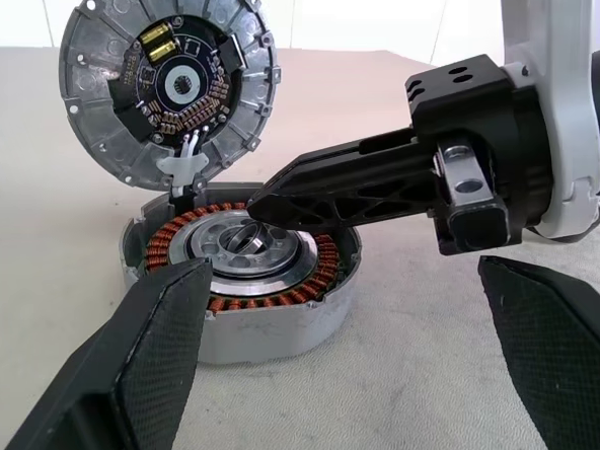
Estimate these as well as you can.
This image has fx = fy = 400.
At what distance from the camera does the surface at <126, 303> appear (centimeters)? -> 7.0cm
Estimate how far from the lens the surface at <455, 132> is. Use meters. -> 0.111m
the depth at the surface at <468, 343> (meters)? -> 0.150m
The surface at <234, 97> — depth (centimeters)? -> 15.5cm
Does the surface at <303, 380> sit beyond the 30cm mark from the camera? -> No
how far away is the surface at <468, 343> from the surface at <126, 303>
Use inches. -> 5.0in
